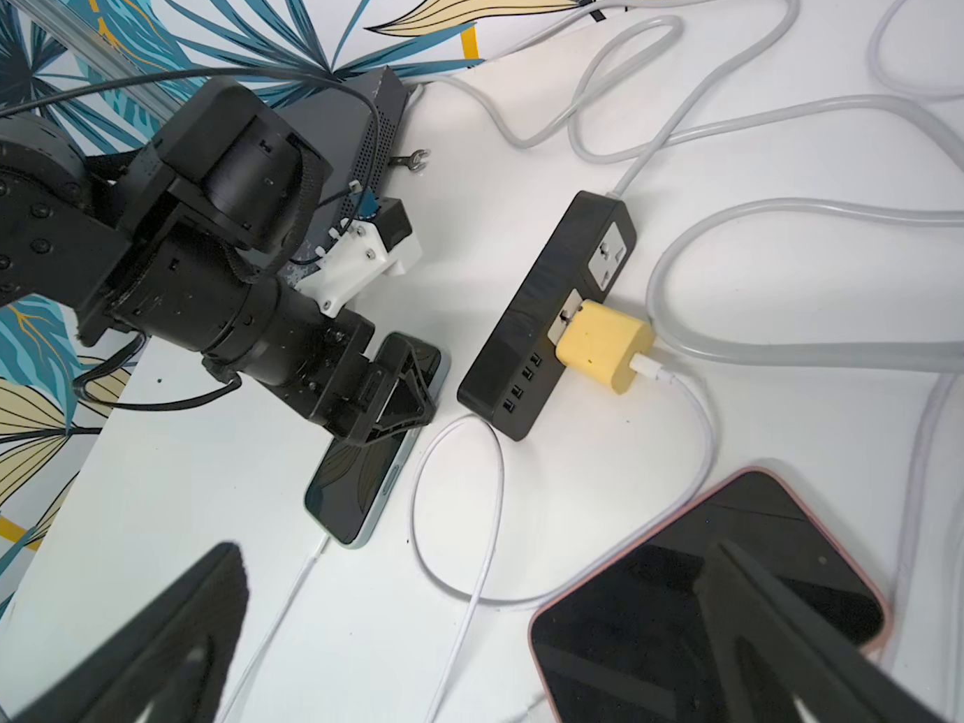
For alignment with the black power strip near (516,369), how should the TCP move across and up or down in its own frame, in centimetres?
2.5 centimetres right and 7.4 centimetres down

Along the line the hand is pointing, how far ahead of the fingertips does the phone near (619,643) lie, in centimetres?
7.1 centimetres

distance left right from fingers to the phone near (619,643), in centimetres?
7.0 centimetres right

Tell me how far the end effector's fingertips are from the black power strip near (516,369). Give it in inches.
7.4 inches

